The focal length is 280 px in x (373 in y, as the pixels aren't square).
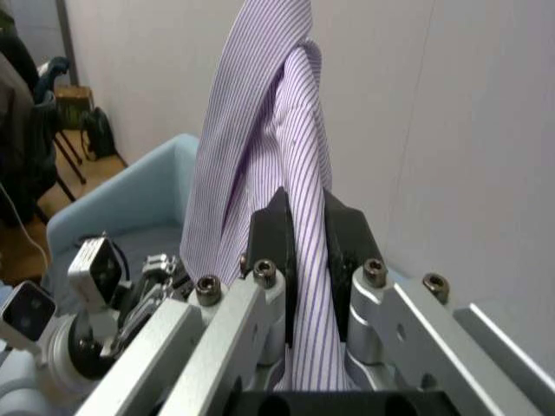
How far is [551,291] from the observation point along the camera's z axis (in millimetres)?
495

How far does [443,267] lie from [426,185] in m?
0.144

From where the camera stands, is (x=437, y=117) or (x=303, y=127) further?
(x=437, y=117)

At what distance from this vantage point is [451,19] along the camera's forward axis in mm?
566

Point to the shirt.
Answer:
[259, 113]

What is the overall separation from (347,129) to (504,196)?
0.383 m

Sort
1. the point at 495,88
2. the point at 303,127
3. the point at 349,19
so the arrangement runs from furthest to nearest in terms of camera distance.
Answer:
the point at 349,19 → the point at 495,88 → the point at 303,127

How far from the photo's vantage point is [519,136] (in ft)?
1.662

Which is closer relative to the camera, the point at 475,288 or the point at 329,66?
the point at 475,288

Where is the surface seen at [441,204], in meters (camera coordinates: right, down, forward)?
(0.372, -0.008, 0.623)

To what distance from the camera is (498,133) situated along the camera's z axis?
531 millimetres

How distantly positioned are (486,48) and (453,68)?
57 millimetres

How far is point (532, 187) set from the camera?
1.647 ft

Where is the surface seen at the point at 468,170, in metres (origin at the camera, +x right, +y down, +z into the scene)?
(0.400, -0.061, 0.575)

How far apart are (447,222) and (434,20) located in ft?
1.069

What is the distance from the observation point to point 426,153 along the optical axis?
2.092ft

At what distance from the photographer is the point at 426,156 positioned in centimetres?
63.8

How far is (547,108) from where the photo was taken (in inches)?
18.74
